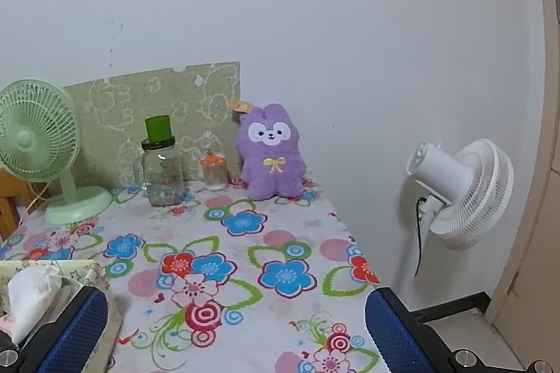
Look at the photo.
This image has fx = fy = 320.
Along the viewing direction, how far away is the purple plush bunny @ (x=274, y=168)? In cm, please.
64.4 cm.
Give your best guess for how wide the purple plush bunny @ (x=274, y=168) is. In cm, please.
12.1 cm.
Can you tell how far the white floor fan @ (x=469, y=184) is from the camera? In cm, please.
60.2 cm.
